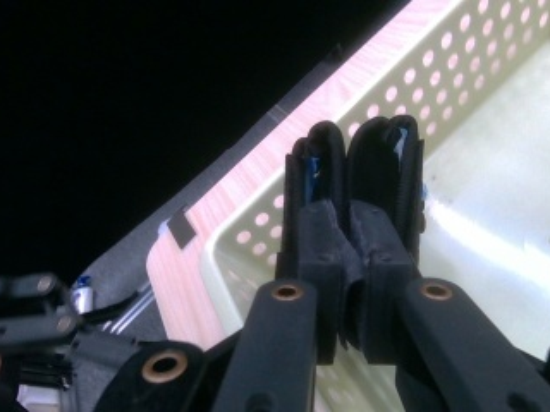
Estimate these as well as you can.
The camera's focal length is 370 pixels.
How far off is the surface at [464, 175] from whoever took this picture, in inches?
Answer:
9.1 in.
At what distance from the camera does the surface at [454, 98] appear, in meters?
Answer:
0.234 m.
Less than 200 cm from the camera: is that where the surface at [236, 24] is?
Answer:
Yes.
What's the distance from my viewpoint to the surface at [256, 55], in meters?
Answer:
0.952 m.
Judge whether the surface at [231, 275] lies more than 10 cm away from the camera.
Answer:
Yes.
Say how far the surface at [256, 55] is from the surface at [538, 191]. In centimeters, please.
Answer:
86.0 cm.
